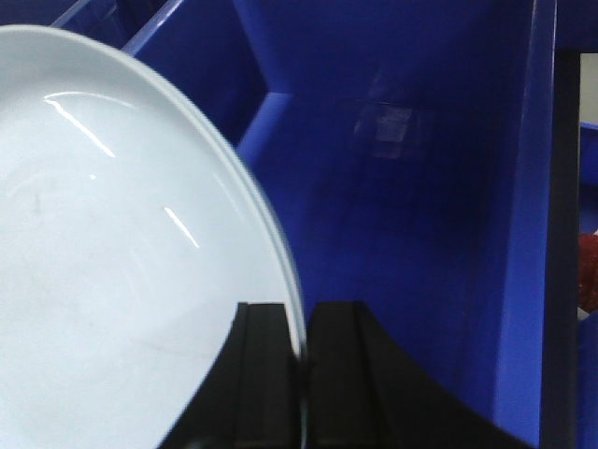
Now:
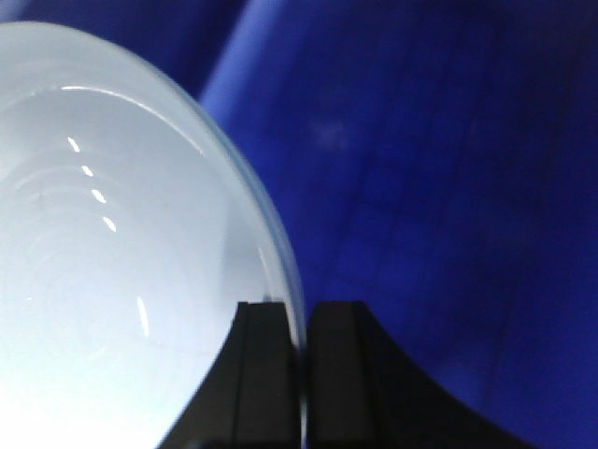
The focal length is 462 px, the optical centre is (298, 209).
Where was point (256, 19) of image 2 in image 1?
[268, 111]
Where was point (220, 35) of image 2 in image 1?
[243, 119]
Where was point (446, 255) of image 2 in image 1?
[417, 248]
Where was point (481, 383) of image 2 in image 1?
[454, 335]
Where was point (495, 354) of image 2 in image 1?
[462, 312]
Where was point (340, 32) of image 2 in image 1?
[329, 116]
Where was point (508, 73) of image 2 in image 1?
[450, 133]
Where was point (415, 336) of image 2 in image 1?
[399, 305]
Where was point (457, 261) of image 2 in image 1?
[426, 251]
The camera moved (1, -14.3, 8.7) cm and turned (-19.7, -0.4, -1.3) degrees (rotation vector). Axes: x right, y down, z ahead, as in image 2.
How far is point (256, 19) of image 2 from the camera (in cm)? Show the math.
In image 1: (268, 111)
Lens distortion: small
With the camera's turn undone = (268, 111) rotated by (19.7, 0.4, 1.3) degrees = (272, -77)
Shift in y = -77 - 19 = -96 px
Pixels from centre = -77 - 209 = -286 px
Depth = (focal length · move down - pixels from centre · move ahead) / shift = (462 · (-14.3) - (-286) · 8.7) / (-96) = (-6606.6 - (-2488.2)) / (-96) = -4118.4 / (-96) = 42.9 cm
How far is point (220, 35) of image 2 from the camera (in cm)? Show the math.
In image 1: (243, 119)
Lens distortion: small
With the camera's turn undone = (243, 119) rotated by (19.7, 0.4, 1.3) degrees = (243, -67)
Shift in y = -67 - 35 = -102 px
Pixels from centre = -67 - 209 = -276 px
Depth = (focal length · move down - pixels from centre · move ahead) / shift = (462 · (-14.3) - (-276) · 8.7) / (-102) = (-6606.6 - (-2401.2)) / (-102) = -4205.4 / (-102) = 41.2 cm
